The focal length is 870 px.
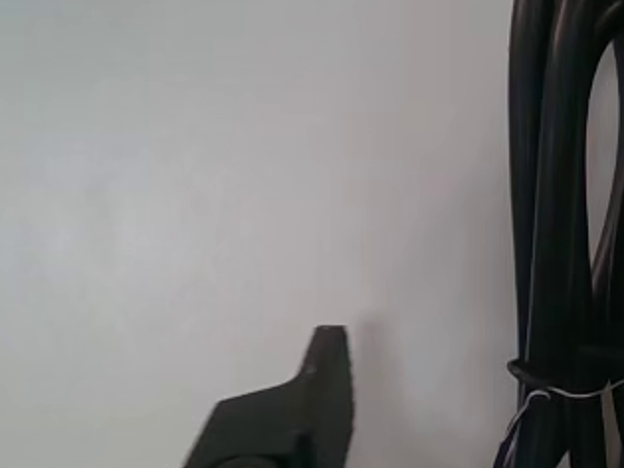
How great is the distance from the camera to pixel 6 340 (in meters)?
0.214

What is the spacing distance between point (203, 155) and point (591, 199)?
0.086 meters

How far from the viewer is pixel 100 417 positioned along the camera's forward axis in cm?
20.4

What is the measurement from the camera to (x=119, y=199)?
0.206 m

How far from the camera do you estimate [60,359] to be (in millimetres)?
209

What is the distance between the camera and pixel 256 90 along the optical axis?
19.7 cm

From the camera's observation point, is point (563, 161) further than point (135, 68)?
No

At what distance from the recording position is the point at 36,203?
214 mm

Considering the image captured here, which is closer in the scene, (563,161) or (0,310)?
(563,161)

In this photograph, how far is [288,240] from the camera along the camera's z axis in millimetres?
192

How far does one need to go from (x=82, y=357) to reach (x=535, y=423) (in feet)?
0.356

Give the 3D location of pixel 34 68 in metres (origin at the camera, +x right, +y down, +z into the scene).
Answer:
(-0.061, -0.037, 0.217)

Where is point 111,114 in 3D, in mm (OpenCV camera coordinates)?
(-43, -26, 209)

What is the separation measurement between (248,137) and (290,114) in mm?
11

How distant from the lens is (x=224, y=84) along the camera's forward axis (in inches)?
7.85

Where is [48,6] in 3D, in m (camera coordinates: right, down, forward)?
(-0.057, -0.050, 0.217)

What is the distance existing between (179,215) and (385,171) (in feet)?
0.156

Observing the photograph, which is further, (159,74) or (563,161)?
(159,74)

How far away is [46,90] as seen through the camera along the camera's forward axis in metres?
0.215

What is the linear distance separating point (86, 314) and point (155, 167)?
37mm

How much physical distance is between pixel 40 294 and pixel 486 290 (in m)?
0.103
